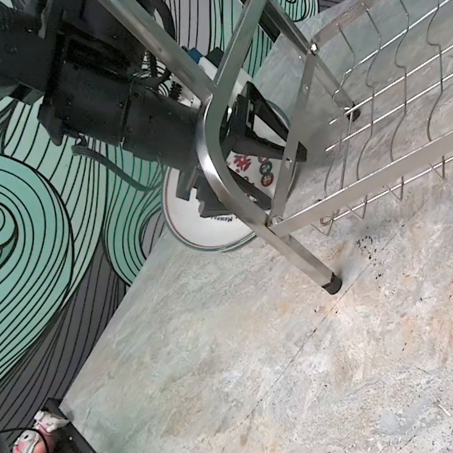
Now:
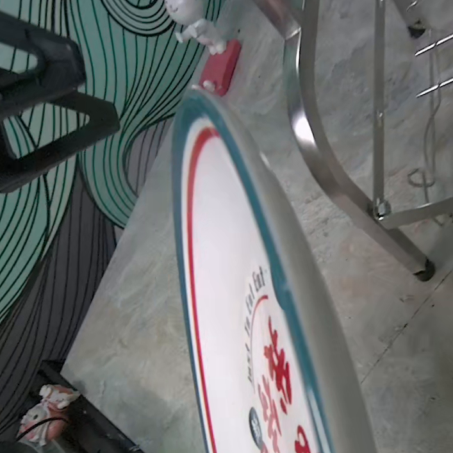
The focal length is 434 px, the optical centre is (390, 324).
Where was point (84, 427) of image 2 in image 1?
[66, 450]
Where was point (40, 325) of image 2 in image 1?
[50, 366]
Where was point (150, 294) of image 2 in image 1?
[138, 333]
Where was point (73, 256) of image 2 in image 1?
[87, 308]
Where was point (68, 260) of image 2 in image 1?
[83, 311]
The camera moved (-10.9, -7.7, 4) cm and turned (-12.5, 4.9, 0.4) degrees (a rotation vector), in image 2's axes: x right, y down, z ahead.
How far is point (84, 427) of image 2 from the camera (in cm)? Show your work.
Same point in image 1: (66, 450)
Lens distortion: small, but non-square pixels can throw off triangulation
Depth ≈ 48.0 cm
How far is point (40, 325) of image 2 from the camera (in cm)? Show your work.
Same point in image 1: (50, 366)
Lens distortion: small
Corrected for the turn = (50, 366) rotated by (12.5, -4.9, -0.4) degrees = (-15, 273)
Shift in x = -15 − 40 = -55 px
Pixels from centre = -15 − 390 = -405 px
Depth = (focal length × move right − pixels from centre × move ahead) ÷ shift = (434 × (-10.9) − (-405) × 4) ÷ (-55) = (-4730.6 − (-1620)) ÷ (-55) = -3110.6 ÷ (-55) = 56.6 cm
